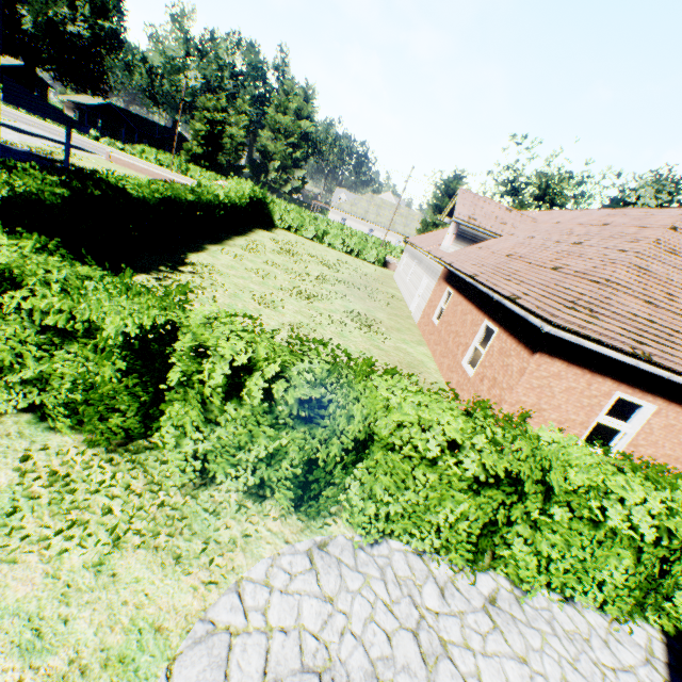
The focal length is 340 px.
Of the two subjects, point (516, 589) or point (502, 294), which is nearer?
point (516, 589)

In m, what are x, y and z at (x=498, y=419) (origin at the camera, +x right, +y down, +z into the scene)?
(2.48, 1.24, 5.38)

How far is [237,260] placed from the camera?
16.6 metres

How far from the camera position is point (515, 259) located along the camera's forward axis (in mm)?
12250

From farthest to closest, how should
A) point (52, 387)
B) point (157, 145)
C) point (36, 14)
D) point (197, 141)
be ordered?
point (157, 145), point (197, 141), point (36, 14), point (52, 387)

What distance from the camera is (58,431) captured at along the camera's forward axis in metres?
4.70

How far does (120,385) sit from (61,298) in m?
1.18

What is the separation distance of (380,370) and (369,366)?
5626 millimetres

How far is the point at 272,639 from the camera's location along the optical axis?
11.3ft

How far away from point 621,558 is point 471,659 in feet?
8.42

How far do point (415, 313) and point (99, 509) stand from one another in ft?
55.6

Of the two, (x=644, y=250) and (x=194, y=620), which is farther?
(x=644, y=250)

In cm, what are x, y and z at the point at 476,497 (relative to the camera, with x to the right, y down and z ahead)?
(186, 213, 466)

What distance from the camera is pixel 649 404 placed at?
7.71 meters

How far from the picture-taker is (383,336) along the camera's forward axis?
45.9ft

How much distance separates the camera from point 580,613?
5059 mm

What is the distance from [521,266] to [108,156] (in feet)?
129

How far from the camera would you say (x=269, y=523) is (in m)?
4.57

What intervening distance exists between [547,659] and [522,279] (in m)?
8.55

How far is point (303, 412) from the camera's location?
4004 millimetres

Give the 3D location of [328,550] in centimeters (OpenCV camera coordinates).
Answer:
(-16, 278, 453)

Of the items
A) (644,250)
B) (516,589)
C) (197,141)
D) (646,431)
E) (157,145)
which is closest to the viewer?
(516,589)

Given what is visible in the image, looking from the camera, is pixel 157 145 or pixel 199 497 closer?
pixel 199 497
